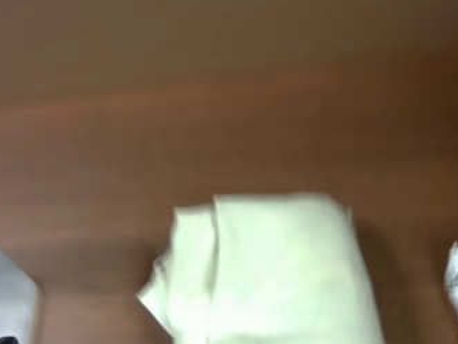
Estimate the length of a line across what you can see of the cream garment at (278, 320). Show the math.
Physical size ≈ 14.9 cm
Opposite edges: (158, 320), (377, 320)
Apparent size = 377 − 158 = 219 px
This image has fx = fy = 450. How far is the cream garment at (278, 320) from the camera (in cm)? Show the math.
Depth = focal length × physical size / apparent size = 450 × 14.9 / 219 = 30.6 cm
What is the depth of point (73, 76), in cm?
47.1
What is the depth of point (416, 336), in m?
0.32
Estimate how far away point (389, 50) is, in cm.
46.6
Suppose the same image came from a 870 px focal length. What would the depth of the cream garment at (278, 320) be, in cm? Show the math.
Depth = focal length × physical size / apparent size = 870 × 14.9 / 219 = 59.2 cm
